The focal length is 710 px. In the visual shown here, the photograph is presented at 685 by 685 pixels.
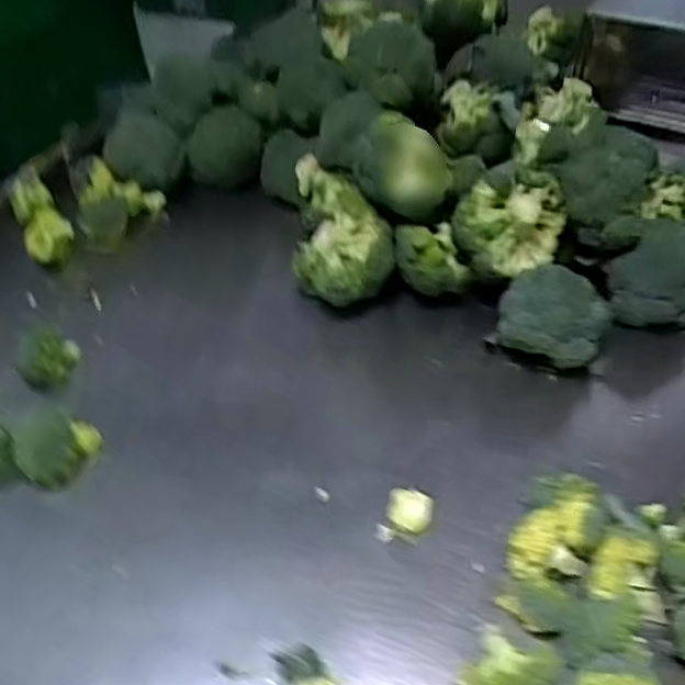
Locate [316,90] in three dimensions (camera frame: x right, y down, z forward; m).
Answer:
(-0.032, -0.315, 0.891)

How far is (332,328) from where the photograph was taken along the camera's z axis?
2.736 ft

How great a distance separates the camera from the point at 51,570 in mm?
645

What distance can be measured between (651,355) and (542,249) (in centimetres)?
16.9

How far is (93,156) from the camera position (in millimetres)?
967

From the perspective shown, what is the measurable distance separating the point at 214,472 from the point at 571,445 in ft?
1.17

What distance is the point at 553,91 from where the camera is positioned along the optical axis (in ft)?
3.14

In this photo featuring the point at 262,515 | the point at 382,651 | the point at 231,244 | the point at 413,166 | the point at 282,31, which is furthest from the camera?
the point at 231,244

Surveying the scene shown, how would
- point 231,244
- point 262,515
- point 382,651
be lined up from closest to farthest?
point 382,651 → point 262,515 → point 231,244

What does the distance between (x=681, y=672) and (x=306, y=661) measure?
294 mm

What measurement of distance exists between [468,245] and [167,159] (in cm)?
43.3

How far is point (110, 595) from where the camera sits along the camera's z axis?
2.060 feet

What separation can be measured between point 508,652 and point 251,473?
0.29 meters

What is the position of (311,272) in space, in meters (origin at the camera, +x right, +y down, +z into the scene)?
(-0.037, -0.083, 0.847)

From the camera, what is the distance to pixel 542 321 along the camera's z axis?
745 millimetres

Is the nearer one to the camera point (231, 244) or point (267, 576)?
point (267, 576)

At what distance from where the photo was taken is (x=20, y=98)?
5.854 ft

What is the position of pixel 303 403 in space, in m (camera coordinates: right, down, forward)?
(-0.041, 0.063, 0.743)

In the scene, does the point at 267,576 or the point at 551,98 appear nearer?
the point at 267,576

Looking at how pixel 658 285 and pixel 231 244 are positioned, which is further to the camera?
pixel 231 244

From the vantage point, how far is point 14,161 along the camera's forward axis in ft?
6.12

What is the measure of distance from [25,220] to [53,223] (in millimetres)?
56

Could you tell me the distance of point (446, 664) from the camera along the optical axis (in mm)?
576
